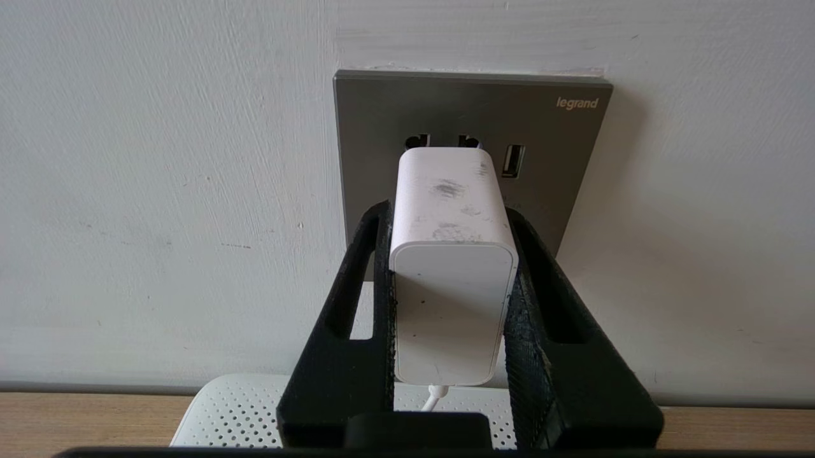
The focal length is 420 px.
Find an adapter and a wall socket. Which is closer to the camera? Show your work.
Adapter: at (452, 266), depth ≈ 10.0 cm
Wall socket: at (382, 126), depth ≈ 13.3 cm
Compare the depths: 10.0 < 13.3
Closer to the camera: adapter
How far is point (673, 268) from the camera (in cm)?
18.3
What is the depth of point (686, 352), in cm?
22.1
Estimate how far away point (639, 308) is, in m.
0.200
